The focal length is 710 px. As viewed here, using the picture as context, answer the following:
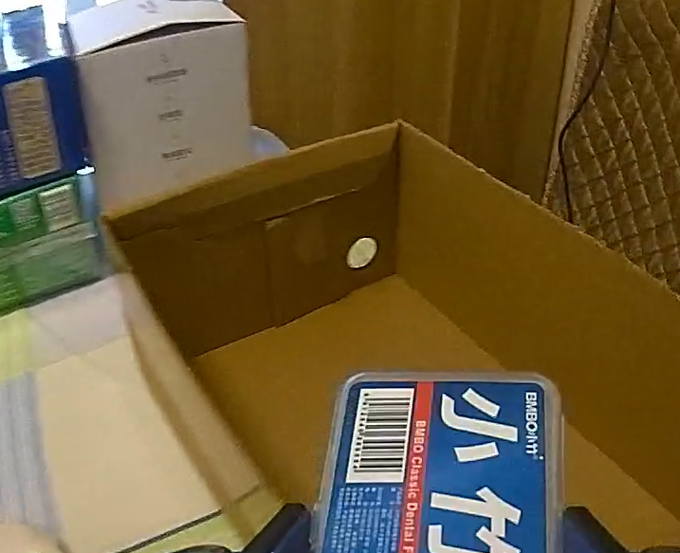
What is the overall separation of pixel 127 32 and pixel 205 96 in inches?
3.18

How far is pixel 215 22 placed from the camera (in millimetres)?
512

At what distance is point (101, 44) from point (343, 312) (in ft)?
0.88

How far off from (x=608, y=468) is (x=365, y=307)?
0.21 metres

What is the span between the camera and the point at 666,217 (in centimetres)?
77.6

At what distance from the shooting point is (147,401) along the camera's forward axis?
1.471ft

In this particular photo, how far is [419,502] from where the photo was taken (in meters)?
0.14

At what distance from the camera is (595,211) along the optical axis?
2.879 ft

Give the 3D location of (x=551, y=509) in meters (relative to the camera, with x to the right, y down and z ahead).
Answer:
(0.043, 0.048, 0.136)

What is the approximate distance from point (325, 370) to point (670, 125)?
0.54 meters

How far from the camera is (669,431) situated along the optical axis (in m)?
0.34

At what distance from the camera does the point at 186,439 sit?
38.9cm

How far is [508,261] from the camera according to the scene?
420mm

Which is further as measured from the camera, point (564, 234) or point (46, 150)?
point (46, 150)

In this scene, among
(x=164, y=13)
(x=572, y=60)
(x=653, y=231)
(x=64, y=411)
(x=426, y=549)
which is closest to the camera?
(x=426, y=549)

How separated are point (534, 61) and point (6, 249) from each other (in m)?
0.73

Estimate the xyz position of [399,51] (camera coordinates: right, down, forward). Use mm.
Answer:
(65, -270, 817)

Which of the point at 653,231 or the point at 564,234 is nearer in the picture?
the point at 564,234

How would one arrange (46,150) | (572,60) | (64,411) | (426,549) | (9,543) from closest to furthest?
(426,549) < (9,543) < (64,411) < (46,150) < (572,60)

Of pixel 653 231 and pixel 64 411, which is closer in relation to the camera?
pixel 64 411

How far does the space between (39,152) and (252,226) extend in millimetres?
177

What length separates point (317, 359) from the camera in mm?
475

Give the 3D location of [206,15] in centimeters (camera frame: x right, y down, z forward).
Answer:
(-10.8, -20.3, 52.1)
